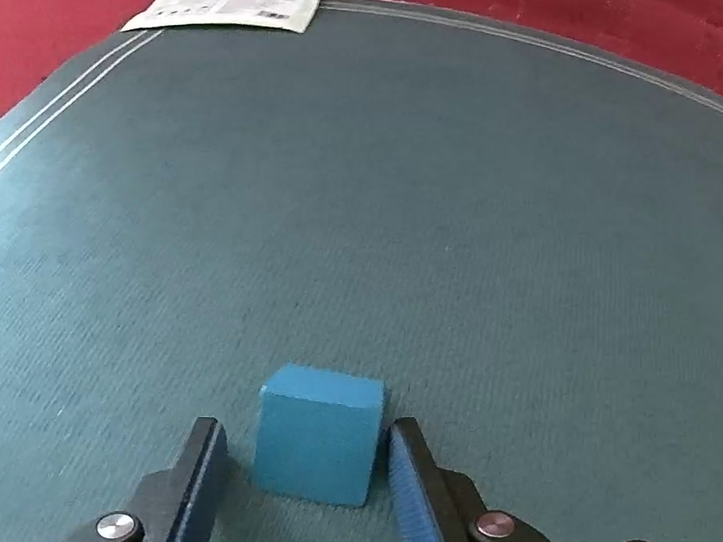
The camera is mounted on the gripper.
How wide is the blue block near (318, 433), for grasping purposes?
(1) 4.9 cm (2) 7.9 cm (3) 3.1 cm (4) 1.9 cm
3
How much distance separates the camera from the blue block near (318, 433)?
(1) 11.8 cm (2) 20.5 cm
1
